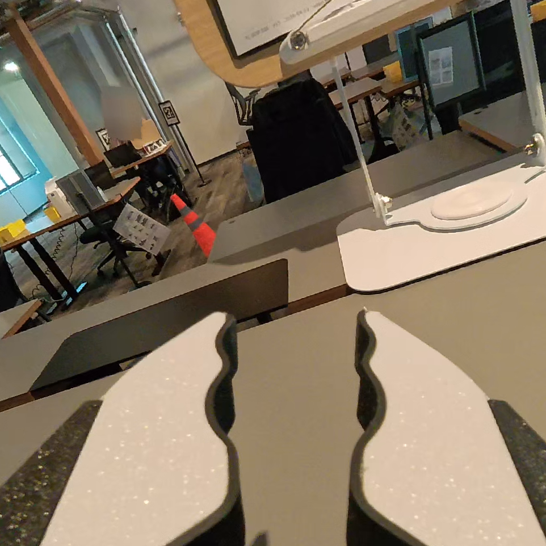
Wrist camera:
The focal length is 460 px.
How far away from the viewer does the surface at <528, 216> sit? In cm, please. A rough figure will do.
34cm
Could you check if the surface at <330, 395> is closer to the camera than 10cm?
no
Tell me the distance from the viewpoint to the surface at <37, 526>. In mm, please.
64mm
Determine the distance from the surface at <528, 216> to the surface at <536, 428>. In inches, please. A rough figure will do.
8in
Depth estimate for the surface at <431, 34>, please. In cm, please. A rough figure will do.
212cm
